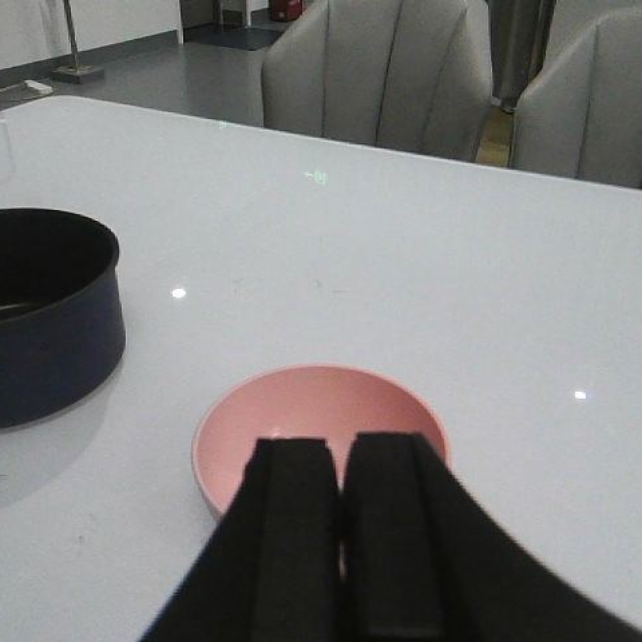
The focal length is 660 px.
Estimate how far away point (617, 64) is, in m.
1.16
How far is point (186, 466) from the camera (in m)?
0.41
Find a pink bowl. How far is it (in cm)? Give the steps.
Position in the image: (327, 401)
Edges: (193, 456), (420, 400)
Span in the image = sqrt((420 - 193)^2 + (456 - 400)^2) = 234 px
Physical span: about 13.3 cm
Depth = focal length * physical span / span in the image = 660 * 13.3 / 234 = 37.5 cm
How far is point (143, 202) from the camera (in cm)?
75.1
